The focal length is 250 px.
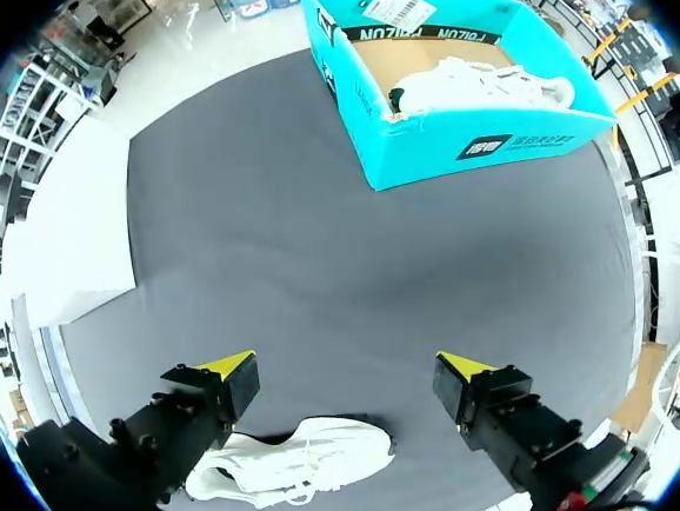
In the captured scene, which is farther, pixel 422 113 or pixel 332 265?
pixel 332 265

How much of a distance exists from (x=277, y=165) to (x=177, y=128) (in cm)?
22.6

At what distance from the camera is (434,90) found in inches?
9.07

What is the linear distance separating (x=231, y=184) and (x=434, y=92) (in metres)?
0.284

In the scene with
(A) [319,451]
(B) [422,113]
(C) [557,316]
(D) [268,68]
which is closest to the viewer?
(B) [422,113]

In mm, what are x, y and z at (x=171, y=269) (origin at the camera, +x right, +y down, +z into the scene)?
(-246, 17, 299)

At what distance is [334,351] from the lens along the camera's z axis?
0.282 metres

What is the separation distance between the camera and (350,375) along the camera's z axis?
0.279m

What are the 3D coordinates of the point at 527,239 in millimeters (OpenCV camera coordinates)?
(268, -26, 280)

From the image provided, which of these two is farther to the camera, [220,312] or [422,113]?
[220,312]

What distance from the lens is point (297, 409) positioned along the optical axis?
0.278 meters

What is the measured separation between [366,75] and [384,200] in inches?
6.43

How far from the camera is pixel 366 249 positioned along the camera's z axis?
289 millimetres

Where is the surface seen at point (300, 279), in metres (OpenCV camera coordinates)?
(-0.047, 0.028, 0.289)

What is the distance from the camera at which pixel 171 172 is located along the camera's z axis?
311 mm

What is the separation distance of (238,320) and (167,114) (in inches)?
15.80

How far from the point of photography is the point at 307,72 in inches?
12.33

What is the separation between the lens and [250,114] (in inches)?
12.24

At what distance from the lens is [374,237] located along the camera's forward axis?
289 mm

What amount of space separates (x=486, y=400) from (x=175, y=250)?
1.238ft

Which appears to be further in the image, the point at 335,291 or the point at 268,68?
the point at 268,68

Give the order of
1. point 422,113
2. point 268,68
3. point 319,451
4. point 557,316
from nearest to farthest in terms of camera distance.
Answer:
point 422,113
point 319,451
point 557,316
point 268,68

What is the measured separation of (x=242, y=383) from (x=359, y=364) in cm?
21.3
